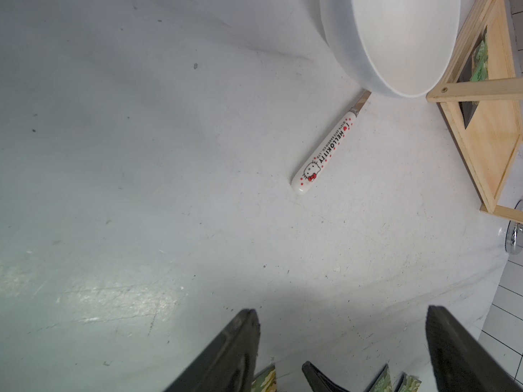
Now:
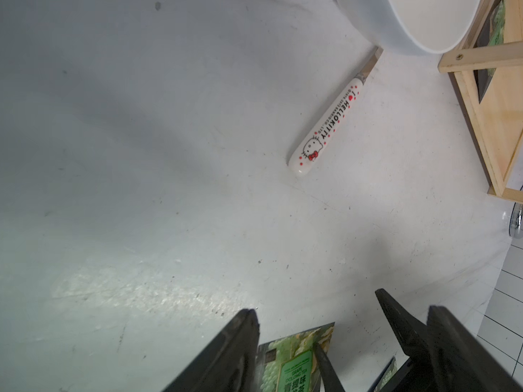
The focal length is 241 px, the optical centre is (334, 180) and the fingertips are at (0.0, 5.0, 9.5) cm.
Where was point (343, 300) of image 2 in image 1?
[338, 305]
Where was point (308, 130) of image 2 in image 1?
[308, 156]
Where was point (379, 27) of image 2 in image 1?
[364, 79]
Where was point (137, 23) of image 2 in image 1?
[178, 80]
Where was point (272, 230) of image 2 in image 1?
[276, 239]
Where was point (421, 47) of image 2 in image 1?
[397, 95]
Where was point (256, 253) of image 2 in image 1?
[262, 258]
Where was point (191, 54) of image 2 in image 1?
[217, 100]
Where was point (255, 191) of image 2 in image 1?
[263, 206]
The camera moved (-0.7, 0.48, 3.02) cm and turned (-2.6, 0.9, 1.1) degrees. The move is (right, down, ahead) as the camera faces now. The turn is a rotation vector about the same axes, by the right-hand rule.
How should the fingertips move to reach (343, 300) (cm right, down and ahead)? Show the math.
In image 1: (338, 305)
Lens distortion: small
Corrected for the turn = (338, 305) rotated by (2.6, -0.9, -1.1) degrees = (336, 291)
Shift in y = 291 − 300 = -9 px, too small to triangulate
Depth by eye ≈ 23.8 cm
Right of the camera ≈ 0.9 cm
Down from the camera ≈ 11.1 cm
Offset = (right, down, depth) − fingertips = (0.9, 11.1, 23.8) − (0.0, 5.0, 9.5) = (0.9, 6.1, 14.3) cm
Between the fingers? no
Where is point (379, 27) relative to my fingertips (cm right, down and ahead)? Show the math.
In image 1: (364, 79)
Lens distortion: small
Corrected for the turn = (364, 79) rotated by (2.6, -0.9, -1.1) degrees = (359, 66)
Shift in y = 66 − 27 = 39 px
Pixels from centre = 66 − 180 = -114 px
Depth = (focal length × move down − pixels from centre × move ahead) ÷ shift = (241 × 0.48 − (-114) × 3.02) ÷ 39 = (115.68 − (-344.28)) ÷ 39 = 459.96 ÷ 39 = 11.8 cm
Right of the camera ≈ 2.1 cm
Down from the camera ≈ -7.0 cm
Offset = (right, down, depth) − fingertips = (2.1, -7.0, 11.8) − (0.0, 5.0, 9.5) = (2.1, -12.0, 2.3) cm
Between the fingers? no
